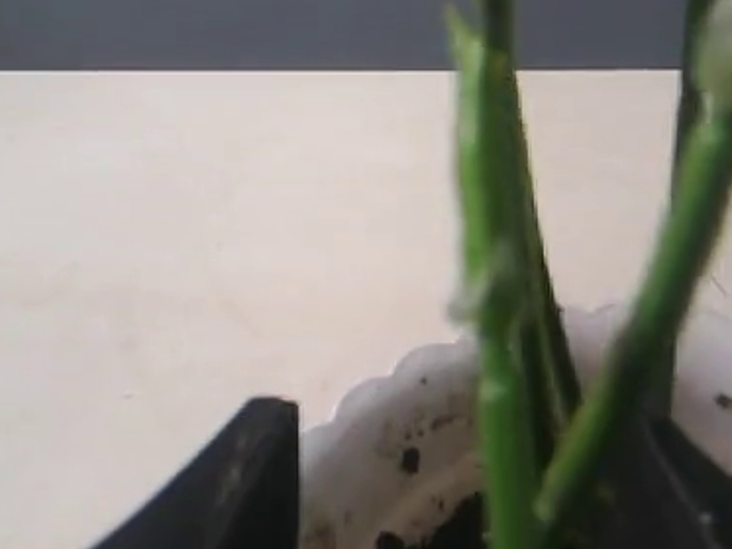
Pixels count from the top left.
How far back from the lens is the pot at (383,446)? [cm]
About 18.8 cm
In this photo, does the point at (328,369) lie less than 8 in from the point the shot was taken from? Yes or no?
No
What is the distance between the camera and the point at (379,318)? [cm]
About 32.1 cm
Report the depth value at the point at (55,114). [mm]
About 471 mm
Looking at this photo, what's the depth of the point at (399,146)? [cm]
About 40.2 cm
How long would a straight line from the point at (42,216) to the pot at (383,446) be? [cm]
About 26.0 cm
